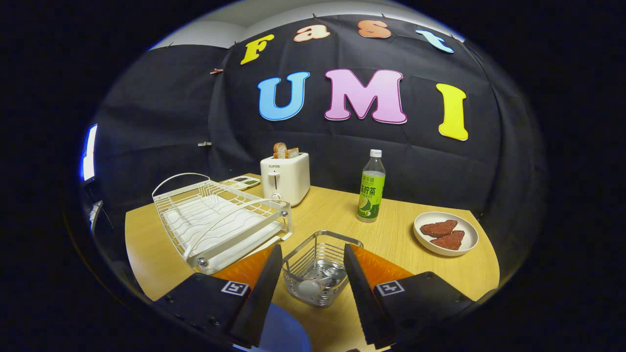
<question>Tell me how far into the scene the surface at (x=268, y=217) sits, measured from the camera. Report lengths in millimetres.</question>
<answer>278mm.</answer>
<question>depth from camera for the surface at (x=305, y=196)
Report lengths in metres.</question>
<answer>0.590m.</answer>
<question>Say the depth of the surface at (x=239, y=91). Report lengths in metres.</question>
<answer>0.774m.</answer>
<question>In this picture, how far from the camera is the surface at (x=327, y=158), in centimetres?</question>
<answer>69.2cm.</answer>
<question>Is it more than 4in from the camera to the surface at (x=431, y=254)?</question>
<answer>Yep.</answer>
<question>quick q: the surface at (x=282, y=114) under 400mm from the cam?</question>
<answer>Nope.</answer>
